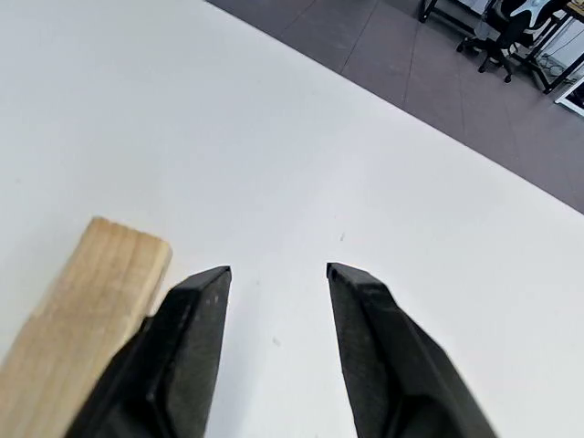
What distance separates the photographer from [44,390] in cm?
9.7

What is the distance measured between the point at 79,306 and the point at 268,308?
79 millimetres

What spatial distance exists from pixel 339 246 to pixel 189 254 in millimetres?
90

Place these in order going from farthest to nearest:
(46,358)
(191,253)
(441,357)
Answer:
(191,253) → (46,358) → (441,357)

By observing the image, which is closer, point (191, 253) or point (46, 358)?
point (46, 358)

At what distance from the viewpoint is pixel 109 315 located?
11.2 cm

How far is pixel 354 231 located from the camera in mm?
184

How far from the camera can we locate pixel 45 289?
0.121 meters

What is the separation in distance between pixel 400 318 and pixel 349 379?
2.5 centimetres

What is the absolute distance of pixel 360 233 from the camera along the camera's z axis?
0.185 m

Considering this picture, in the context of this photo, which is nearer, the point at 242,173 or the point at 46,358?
the point at 46,358

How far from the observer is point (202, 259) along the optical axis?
0.480 ft

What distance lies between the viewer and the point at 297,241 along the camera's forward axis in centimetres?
16.6

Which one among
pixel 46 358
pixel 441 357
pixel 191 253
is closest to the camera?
pixel 441 357

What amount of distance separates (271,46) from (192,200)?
18.6cm

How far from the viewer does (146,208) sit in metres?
0.152

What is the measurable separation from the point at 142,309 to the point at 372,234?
0.465 feet

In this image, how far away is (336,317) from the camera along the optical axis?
91mm

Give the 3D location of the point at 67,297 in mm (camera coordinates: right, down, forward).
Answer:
(-87, 21, 111)

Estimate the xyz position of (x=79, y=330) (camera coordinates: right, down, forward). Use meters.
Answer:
(-0.080, 0.033, 0.107)

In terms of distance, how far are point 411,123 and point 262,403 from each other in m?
0.265

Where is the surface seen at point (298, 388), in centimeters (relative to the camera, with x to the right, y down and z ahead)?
(0.6, 6.6, 12.7)
